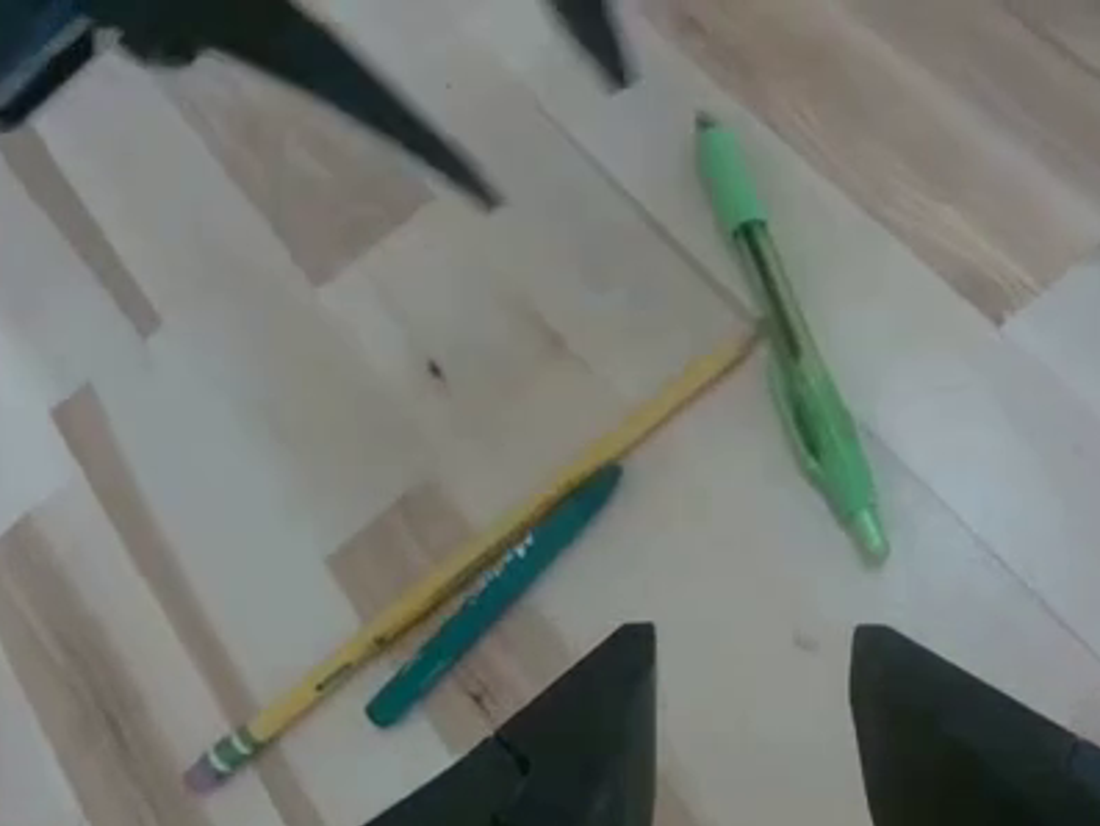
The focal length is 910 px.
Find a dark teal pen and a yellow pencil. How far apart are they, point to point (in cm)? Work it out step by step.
Dark teal pen: pixel (505, 583), depth ~ 23.3 cm
Yellow pencil: pixel (234, 749), depth ~ 23.3 cm
Difference in the image plane ~ 8.3 cm
Depth difference = 23.3 - 23.3 = 0.0 cm
Distance = sqrt(difference in the image plane**2 + depth difference**2) = sqrt(8.3**2 + 0.0**2) = 8.3 cm
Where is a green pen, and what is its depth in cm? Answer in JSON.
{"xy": [807, 397], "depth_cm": 23.7}
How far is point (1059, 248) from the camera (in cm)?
24.1
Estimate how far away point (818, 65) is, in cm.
27.1
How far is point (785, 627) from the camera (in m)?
0.222
